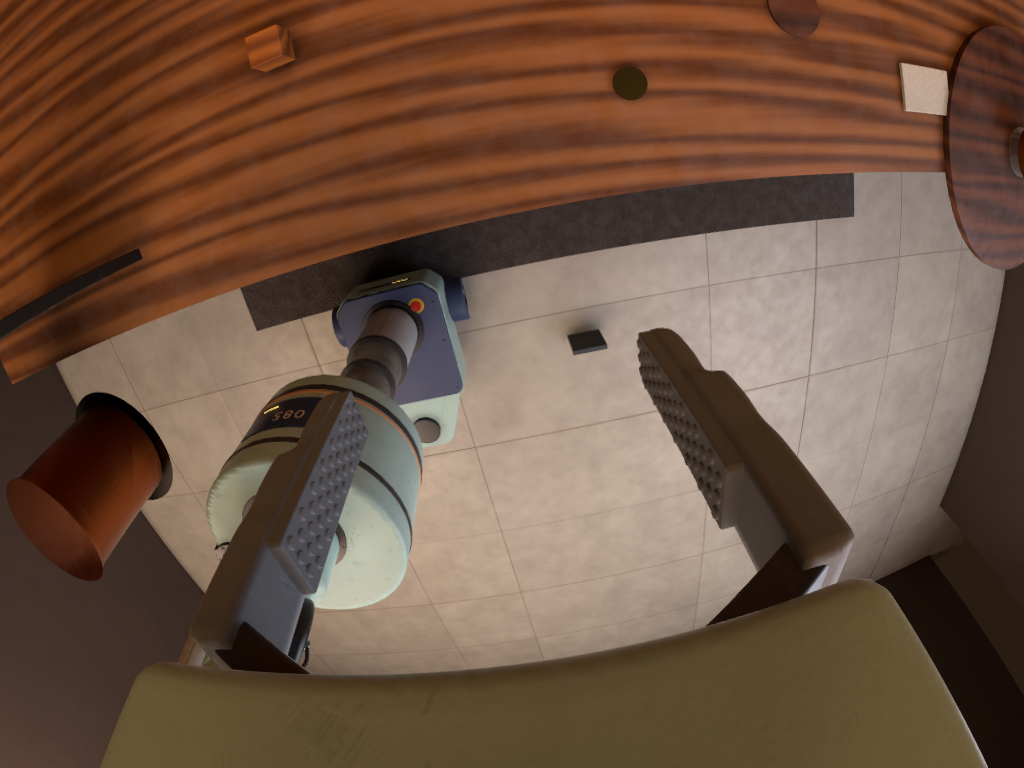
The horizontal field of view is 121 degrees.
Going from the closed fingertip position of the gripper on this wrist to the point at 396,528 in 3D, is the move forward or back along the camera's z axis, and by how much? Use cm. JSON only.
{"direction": "forward", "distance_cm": 53.4}

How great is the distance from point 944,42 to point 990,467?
111.95 inches

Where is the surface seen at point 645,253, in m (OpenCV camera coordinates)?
(0.467, -0.456, 1.617)

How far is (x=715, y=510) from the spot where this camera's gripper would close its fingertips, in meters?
0.071

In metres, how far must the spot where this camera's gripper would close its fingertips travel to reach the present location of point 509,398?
1.736

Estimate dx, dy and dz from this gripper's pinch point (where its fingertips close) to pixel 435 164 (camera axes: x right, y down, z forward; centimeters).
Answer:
(-10.2, -30.5, 48.9)

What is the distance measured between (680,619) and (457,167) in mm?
2955

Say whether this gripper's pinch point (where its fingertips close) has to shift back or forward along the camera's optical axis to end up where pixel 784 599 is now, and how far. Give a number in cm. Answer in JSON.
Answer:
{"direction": "back", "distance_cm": 8.1}

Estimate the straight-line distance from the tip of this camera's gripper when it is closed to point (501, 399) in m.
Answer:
1.737

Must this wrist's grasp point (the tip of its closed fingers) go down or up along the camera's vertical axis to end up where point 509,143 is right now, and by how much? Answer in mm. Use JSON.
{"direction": "up", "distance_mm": 332}

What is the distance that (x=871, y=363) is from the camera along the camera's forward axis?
1872 mm

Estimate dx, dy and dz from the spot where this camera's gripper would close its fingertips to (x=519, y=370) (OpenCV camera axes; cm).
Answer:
(3.2, -5.1, 168.0)

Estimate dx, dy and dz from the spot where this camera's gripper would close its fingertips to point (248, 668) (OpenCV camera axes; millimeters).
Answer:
(-36, 43, -77)

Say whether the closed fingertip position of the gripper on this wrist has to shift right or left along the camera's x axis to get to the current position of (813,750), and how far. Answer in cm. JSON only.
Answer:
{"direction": "right", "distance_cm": 2.7}

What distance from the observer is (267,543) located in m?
0.081

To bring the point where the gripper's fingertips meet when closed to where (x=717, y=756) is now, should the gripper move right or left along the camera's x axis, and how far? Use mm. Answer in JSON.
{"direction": "right", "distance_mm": 20}

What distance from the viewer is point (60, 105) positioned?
48.9 cm

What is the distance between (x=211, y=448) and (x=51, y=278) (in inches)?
57.83

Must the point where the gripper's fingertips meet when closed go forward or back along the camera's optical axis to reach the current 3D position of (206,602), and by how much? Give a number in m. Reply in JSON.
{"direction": "back", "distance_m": 0.067}

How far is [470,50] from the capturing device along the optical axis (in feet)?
1.799
